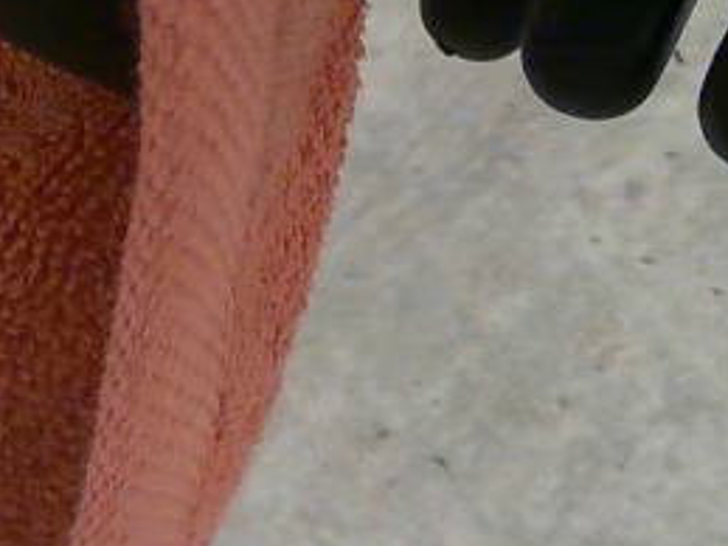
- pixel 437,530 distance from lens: 637 millimeters
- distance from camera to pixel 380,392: 658 millimeters
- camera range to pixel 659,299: 599 millimeters
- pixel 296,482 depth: 674 millimeters
